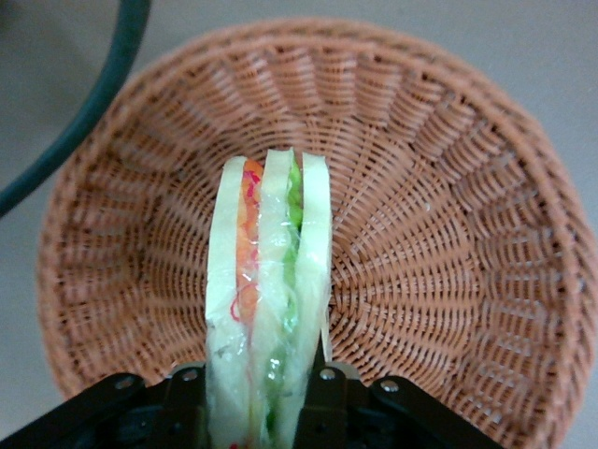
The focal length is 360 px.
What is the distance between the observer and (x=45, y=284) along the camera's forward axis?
0.667 feet

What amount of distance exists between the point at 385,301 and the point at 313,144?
105mm

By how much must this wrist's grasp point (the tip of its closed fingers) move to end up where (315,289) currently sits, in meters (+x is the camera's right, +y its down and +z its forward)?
(0.017, -0.030, -0.026)

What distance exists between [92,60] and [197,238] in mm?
141

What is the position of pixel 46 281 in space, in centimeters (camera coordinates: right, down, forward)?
(-14.4, 2.9, 20.3)

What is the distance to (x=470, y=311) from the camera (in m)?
0.22

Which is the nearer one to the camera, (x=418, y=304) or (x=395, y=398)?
(x=395, y=398)

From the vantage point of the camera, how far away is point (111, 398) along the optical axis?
0.10m

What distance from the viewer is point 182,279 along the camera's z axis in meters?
0.24

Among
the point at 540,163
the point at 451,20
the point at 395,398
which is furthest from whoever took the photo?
the point at 451,20

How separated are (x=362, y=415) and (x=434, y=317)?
0.13 meters

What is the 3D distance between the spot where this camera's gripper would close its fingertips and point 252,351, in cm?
3.9

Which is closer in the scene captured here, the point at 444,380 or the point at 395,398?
the point at 395,398

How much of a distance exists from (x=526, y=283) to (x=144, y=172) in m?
0.23

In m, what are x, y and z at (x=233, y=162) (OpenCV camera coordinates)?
(-0.032, -0.031, 0.169)

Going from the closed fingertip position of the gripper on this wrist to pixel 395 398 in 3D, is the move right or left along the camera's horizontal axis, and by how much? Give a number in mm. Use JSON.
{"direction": "right", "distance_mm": 39}

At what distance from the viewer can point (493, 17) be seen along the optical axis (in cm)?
21.4

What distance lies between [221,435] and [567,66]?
0.26 meters

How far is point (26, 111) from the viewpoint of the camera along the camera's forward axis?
25.1 cm

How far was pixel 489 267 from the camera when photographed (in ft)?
0.70

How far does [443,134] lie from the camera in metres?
0.19

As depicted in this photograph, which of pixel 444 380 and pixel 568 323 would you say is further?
pixel 444 380

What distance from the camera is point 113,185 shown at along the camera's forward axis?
20.9cm

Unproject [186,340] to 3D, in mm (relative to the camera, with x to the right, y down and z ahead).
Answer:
(-77, 74, 241)

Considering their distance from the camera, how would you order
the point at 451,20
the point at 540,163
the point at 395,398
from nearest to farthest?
the point at 395,398 → the point at 540,163 → the point at 451,20

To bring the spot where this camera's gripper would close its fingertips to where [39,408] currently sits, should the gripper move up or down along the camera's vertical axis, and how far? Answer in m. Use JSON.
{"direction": "down", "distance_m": 0.085}

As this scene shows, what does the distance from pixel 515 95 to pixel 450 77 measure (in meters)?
0.08
